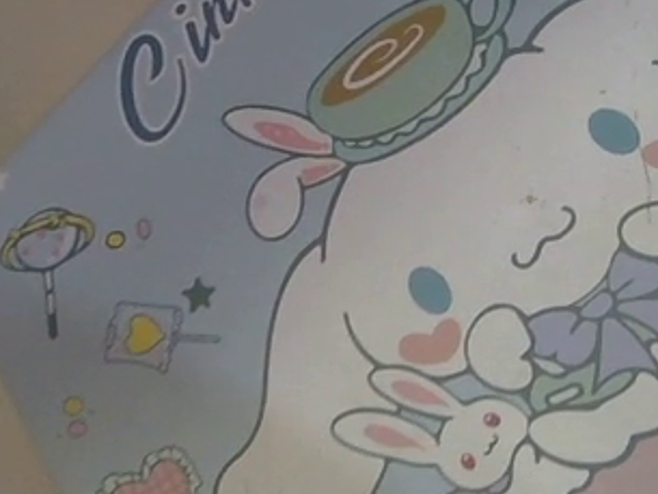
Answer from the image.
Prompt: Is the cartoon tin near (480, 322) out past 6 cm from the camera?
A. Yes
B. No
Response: A.

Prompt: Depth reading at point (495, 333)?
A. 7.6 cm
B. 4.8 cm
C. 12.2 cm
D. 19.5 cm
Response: C.

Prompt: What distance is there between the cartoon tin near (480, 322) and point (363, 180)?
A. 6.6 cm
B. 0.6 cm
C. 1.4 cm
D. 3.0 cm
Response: D.

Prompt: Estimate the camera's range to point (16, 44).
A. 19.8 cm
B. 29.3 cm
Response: B.

